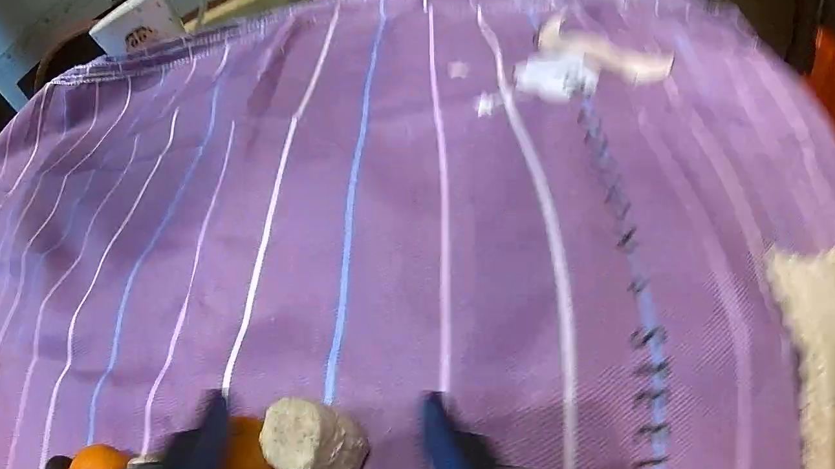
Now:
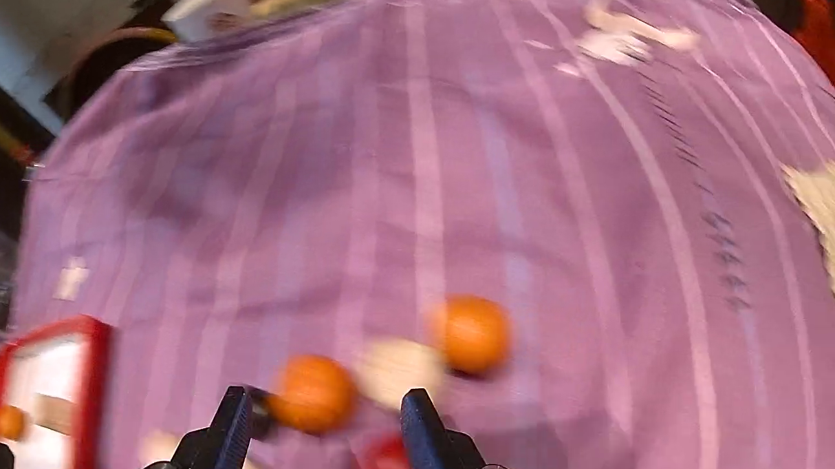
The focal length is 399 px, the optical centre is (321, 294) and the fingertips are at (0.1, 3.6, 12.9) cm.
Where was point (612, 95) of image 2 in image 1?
[529, 140]
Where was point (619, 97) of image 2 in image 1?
[537, 142]
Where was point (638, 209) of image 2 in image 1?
[529, 315]
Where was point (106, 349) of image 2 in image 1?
out of view
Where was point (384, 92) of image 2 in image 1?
[259, 129]
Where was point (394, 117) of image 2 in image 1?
[257, 162]
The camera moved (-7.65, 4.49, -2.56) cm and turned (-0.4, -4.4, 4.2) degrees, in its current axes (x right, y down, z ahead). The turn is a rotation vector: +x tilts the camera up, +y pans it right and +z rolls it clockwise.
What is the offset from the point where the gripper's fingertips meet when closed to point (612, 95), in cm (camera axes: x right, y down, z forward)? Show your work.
Same point in image 1: (529, 140)
Lens distortion: too large to triangulate
Depth by eye ≈ 18.2 cm
Right of the camera ≈ 18.8 cm
Down from the camera ≈ -12.9 cm
From the fingertips = (right, down, depth) - fingertips = (18.8, -12.9, 18.2) - (0.1, 3.6, 12.9) = (18.7, -16.5, 5.3) cm
Between the fingers? no
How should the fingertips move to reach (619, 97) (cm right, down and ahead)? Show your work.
Same point in image 1: (537, 142)
Lens distortion: too large to triangulate
Depth by eye ≈ 17.9 cm
Right of the camera ≈ 19.2 cm
Down from the camera ≈ -12.8 cm
From the fingertips = (right, down, depth) - fingertips = (19.2, -12.8, 17.9) - (0.1, 3.6, 12.9) = (19.1, -16.4, 5.0) cm
Between the fingers? no
